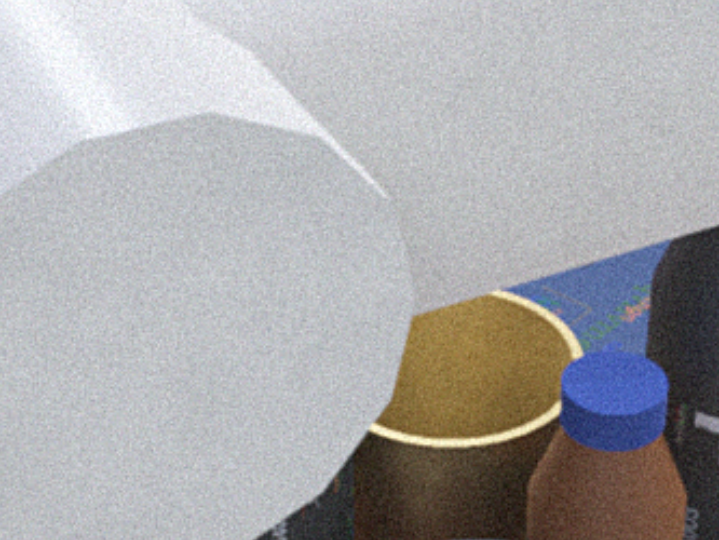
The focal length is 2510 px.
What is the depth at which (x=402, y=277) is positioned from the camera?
0.327m

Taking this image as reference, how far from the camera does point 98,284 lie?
30.7 centimetres

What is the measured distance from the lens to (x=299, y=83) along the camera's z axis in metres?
0.324

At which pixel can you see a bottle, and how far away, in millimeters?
(618, 532), 710 millimeters

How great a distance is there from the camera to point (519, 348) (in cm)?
80.6

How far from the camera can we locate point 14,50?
31.3cm
